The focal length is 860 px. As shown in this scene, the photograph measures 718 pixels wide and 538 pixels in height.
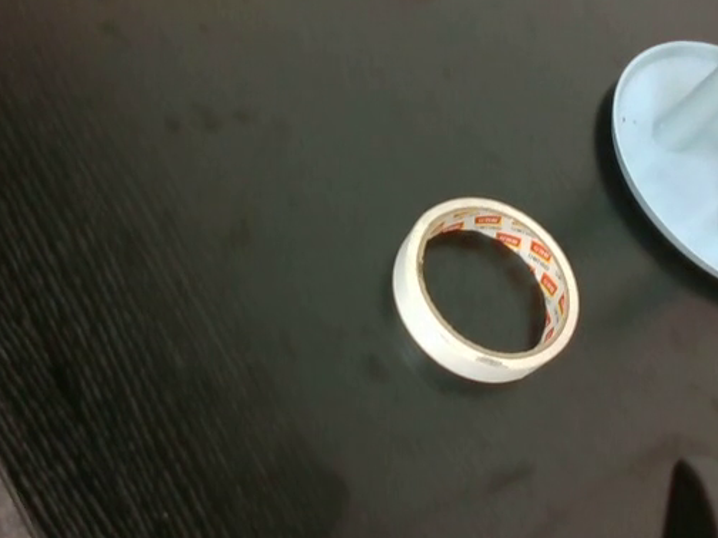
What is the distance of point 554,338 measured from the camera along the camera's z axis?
38.8cm

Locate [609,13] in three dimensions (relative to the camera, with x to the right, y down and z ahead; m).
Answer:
(0.154, -0.158, 0.534)

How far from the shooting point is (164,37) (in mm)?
411

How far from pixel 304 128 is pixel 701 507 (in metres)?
0.337

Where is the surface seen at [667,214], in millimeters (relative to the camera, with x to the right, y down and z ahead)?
(168, -30, 468)

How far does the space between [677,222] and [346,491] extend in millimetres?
246

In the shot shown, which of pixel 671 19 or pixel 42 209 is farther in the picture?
pixel 671 19

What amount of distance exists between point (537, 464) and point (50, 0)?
303mm

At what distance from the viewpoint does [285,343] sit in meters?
0.362

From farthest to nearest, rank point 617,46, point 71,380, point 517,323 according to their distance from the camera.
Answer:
point 617,46, point 517,323, point 71,380

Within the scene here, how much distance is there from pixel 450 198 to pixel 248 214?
104mm

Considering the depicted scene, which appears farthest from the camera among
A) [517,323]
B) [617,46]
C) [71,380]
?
[617,46]

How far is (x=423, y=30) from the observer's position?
1.552 feet

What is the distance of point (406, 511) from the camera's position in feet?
1.138

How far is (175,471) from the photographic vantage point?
1.061 ft

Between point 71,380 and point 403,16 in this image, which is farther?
point 403,16

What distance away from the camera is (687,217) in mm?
473

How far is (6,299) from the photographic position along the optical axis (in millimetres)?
332

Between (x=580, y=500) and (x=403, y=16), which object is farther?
(x=403, y=16)

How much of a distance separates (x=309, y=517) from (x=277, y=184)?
150 mm

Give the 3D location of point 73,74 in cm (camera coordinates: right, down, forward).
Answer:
(-12.5, -8.6, 38.6)

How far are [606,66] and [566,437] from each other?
238 mm

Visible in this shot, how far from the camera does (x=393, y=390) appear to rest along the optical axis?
36.9 centimetres
